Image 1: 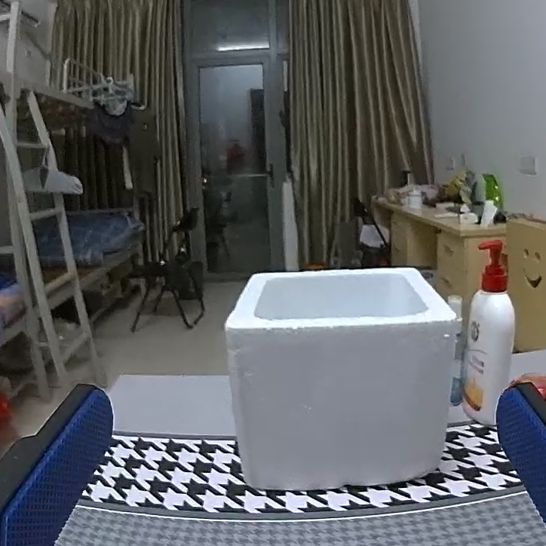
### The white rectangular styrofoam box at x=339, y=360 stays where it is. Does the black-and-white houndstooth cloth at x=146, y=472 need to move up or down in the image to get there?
up

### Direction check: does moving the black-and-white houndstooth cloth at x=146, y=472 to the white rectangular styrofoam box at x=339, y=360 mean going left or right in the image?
right

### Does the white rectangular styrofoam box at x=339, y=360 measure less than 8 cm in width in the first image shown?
nope

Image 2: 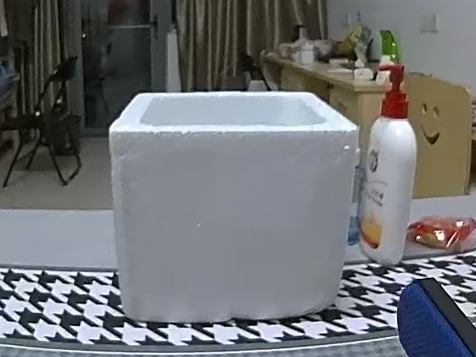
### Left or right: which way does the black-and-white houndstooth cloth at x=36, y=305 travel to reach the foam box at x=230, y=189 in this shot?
right

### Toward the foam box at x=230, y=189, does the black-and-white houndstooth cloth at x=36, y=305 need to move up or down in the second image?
up

